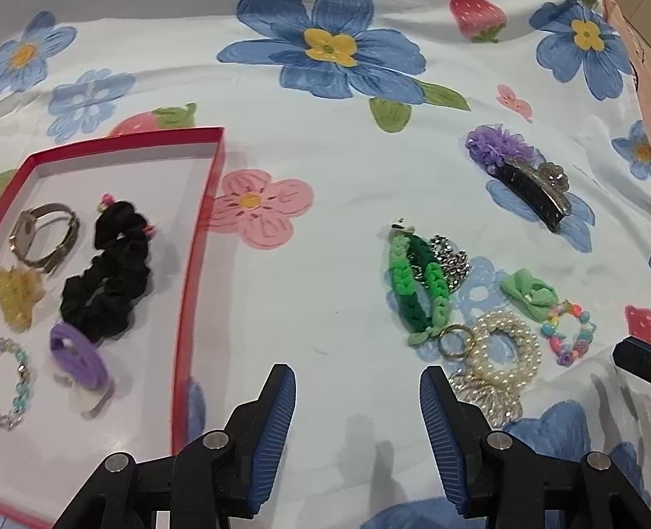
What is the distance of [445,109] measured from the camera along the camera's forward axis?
1.248 ft

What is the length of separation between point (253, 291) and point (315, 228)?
0.065 metres

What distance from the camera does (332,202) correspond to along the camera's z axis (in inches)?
10.25

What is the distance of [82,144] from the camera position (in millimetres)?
245

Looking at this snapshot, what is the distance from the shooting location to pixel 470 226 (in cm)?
27.4

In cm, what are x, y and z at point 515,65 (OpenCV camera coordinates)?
(32.5, -36.4, 47.9)

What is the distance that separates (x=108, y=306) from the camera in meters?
0.169

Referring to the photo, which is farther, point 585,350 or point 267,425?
point 585,350

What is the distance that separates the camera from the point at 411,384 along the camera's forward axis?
18.7 cm

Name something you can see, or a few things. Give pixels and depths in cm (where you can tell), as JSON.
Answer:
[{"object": "green tie", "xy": [529, 293]}, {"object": "red-rimmed tray", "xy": [199, 230], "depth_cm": 20.2}, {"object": "green braided band", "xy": [415, 282]}, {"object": "black scrunchie", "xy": [110, 282], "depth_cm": 17.8}, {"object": "pearl bracelet", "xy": [503, 349]}]

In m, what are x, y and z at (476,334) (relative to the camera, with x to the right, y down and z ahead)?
(0.098, 0.045, 0.208)

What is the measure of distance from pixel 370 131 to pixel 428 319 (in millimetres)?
197

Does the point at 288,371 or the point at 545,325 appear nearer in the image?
the point at 288,371

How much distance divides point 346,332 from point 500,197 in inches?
8.57

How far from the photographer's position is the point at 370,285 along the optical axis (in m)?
0.224

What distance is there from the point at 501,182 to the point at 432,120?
0.342ft

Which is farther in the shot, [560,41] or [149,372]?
[560,41]

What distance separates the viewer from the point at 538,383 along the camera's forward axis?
19.2 cm
